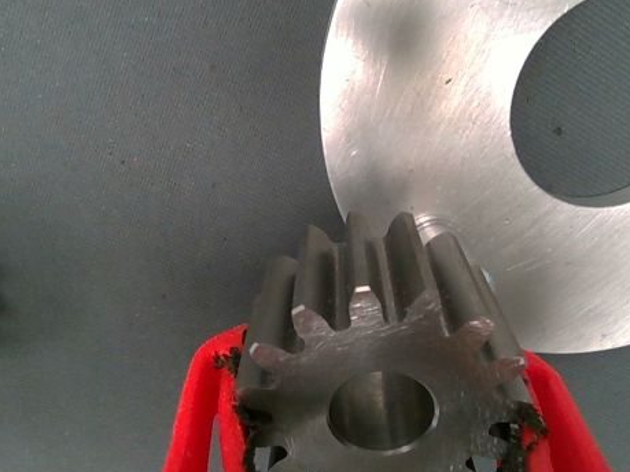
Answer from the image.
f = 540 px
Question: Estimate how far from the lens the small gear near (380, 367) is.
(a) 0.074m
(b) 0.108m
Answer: a

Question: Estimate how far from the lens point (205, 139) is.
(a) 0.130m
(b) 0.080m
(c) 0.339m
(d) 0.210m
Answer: a

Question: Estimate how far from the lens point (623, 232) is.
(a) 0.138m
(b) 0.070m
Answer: a

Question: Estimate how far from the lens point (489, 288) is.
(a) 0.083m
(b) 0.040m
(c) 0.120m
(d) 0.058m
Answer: a

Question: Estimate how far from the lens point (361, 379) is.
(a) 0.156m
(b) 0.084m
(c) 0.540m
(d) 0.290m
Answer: b

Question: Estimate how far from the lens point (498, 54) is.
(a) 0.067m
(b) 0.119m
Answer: b

